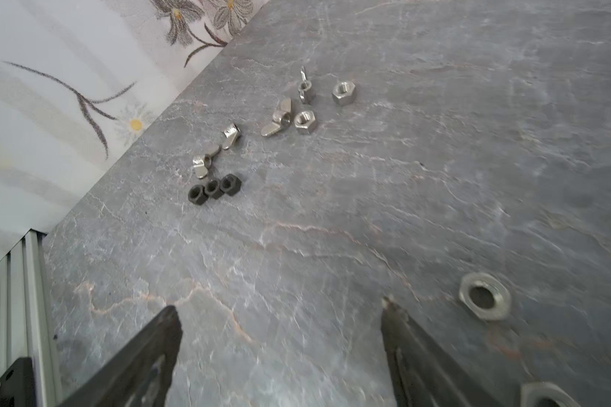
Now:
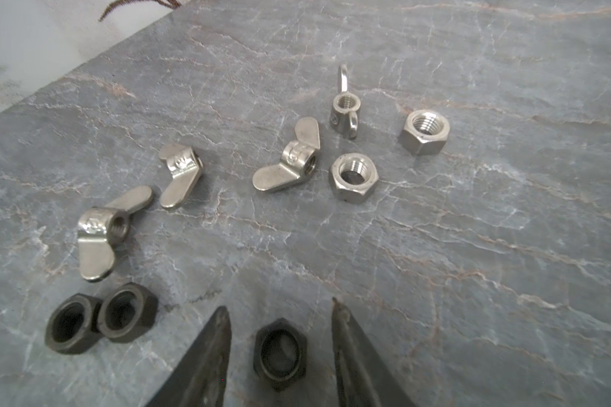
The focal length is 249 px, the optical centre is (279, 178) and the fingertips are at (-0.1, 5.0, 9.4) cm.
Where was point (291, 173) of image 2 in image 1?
[277, 125]
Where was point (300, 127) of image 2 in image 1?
[282, 103]
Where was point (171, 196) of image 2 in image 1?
[226, 144]
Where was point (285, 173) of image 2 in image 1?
[274, 126]
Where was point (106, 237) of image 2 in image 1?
[203, 164]
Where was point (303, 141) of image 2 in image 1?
[283, 109]
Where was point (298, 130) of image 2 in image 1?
[281, 105]
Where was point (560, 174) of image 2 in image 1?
[412, 100]
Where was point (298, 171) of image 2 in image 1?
[279, 124]
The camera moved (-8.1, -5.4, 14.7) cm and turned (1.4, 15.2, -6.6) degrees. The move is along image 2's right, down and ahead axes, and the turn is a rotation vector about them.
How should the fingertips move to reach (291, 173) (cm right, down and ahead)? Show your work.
Same point in image 1: (277, 125)
Lens distortion: small
Corrected for the turn = (277, 125) rotated by (-1.4, -15.2, 6.6) degrees = (216, 126)
Disparity in x = 216 − 291 = -75 px
Pixels from centre = 216 − 279 = -63 px
Depth = (focal length × move right − pixels from centre × move ahead) ÷ disparity = (249 × (-8.1) − (-63) × 14.7) ÷ (-75) = (-2016.9 − (-926.1)) ÷ (-75) = -1090.8 ÷ (-75) = 14.5 cm
Right of the camera = (x − centre x) × depth ÷ focal length = (291 − 279) × 14.5 ÷ 249 = 0.7 cm
Down from the camera = (y − centre y) × depth ÷ focal length = (173 − 178) × 14.5 ÷ 249 = -0.3 cm
From the fingertips = (right, down, depth) − fingertips = (0.7, -0.3, 14.5) − (-0.1, 5.0, 9.4) = (0.8, -5.3, 5.1) cm
Between the fingers? no
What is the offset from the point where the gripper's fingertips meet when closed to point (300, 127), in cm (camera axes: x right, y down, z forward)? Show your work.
Same point in image 1: (282, 103)
Lens distortion: small
Corrected for the turn = (282, 103) rotated by (-1.4, -15.2, 6.6) degrees = (224, 105)
Disparity in x = 224 − 300 = -76 px
Pixels from centre = 224 − 279 = -55 px
Depth = (focal length × move right − pixels from centre × move ahead) ÷ disparity = (249 × (-8.1) − (-55) × 14.7) ÷ (-76) = (-2016.9 − (-808.5)) ÷ (-76) = -1208.4 ÷ (-76) = 15.9 cm
Right of the camera ≈ 1.4 cm
Down from the camera ≈ -3.1 cm
From the fingertips = (right, down, depth) − fingertips = (1.4, -3.1, 15.9) − (-0.1, 5.0, 9.4) = (1.5, -8.1, 6.5) cm
Between the fingers? no
